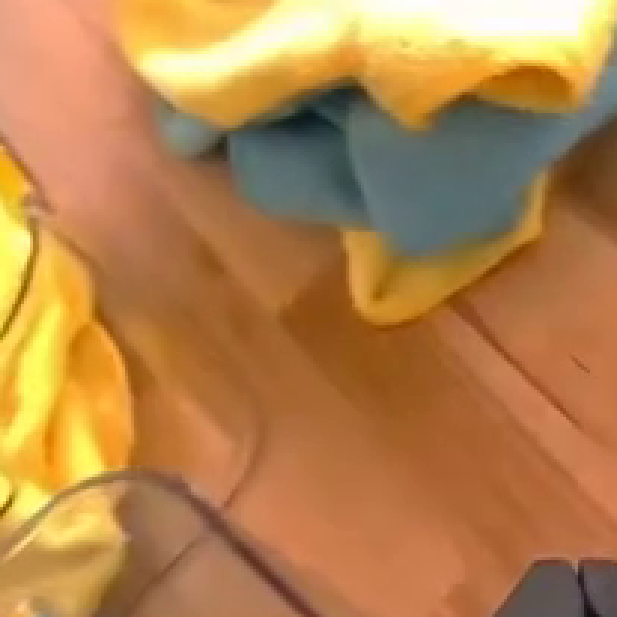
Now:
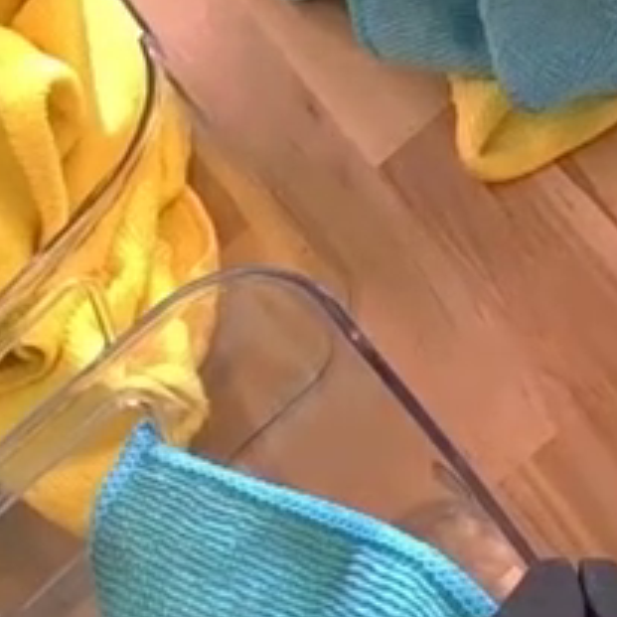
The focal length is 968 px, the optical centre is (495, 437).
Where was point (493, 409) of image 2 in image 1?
[403, 552]
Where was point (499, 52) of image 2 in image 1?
[377, 207]
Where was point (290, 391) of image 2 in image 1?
[205, 546]
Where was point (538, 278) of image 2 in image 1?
[437, 417]
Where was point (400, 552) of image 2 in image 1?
out of view
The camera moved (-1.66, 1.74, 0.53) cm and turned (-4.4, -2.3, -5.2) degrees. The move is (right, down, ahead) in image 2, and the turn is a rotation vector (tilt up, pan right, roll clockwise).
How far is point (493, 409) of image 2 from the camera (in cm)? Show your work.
Match in image 1: (403, 552)
Lens distortion: small
Corrected for the turn = (403, 552) rotated by (4.4, 2.3, 5.2) degrees = (436, 470)
Shift in y = 470 - 409 = 61 px
Pixels from centre = 470 - 437 = 33 px
Depth = (focal length × move down - pixels from centre × move ahead) / shift = (968 × 1.74 - 33 × 0.53) / 61 = (1684.32 - 17.49) / 61 = 1666.83 / 61 = 27.3 cm
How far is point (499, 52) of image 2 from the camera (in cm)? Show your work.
Match in image 1: (377, 207)
Lens distortion: small
Corrected for the turn = (377, 207) rotated by (4.4, 2.3, 5.2) degrees = (439, 120)
Shift in y = 120 - 52 = 68 px
Pixels from centre = 120 - 437 = -317 px
Depth = (focal length × move down - pixels from centre × move ahead) / shift = (968 × 1.74 - (-317) × 0.53) / 68 = (1684.32 - (-168.01)) / 68 = 1852.33 / 68 = 27.2 cm
